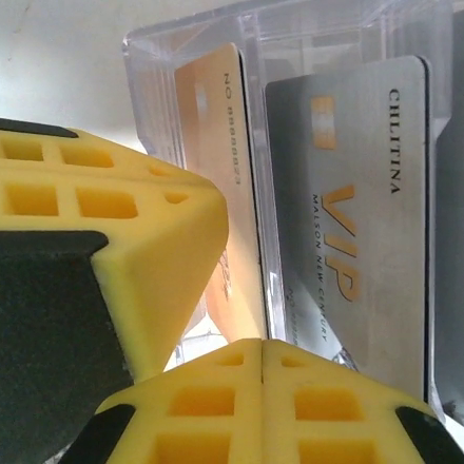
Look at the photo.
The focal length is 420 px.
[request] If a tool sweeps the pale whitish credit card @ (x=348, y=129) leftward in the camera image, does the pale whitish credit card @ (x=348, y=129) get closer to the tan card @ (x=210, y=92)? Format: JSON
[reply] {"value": "yes"}
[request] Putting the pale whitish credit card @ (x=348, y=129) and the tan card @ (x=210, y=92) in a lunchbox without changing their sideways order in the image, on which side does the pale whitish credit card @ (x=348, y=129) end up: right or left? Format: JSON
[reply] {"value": "right"}
